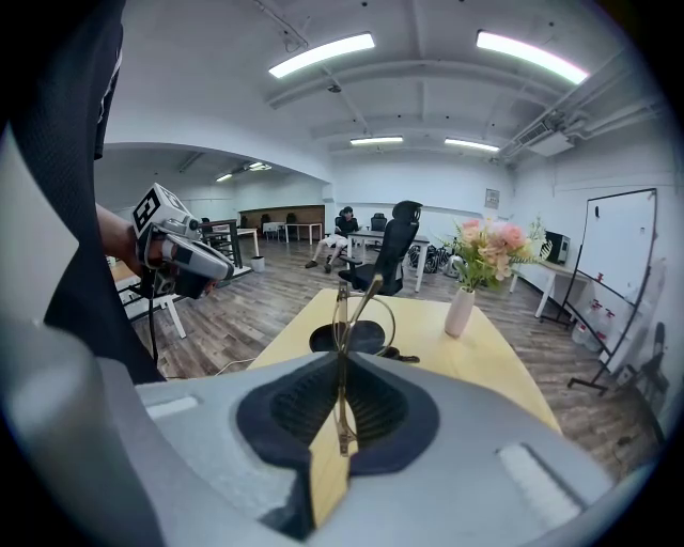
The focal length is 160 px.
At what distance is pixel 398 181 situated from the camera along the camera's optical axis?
438.3 cm

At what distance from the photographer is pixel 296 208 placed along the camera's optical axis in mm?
5636

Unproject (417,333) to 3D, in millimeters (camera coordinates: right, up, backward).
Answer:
(199, -165, -394)

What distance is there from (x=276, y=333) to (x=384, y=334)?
1.33 metres

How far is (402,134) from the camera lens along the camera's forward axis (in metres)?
3.34

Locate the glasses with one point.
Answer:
[347, 319]

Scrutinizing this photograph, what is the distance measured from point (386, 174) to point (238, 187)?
6.12 metres

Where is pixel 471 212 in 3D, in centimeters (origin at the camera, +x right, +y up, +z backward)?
(380.7, 179.3, -384.6)

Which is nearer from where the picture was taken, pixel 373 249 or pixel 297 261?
pixel 297 261

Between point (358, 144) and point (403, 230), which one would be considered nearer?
point (403, 230)

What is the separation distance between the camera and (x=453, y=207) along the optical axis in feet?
13.20

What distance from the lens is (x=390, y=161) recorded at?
4.27 meters

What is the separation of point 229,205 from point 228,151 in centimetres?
452.0

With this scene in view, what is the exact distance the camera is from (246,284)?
2.35 metres

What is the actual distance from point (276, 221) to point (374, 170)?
4122 mm

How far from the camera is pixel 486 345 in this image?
0.32 metres

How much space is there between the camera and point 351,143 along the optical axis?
4.20m

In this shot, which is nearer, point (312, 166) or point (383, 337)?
point (383, 337)
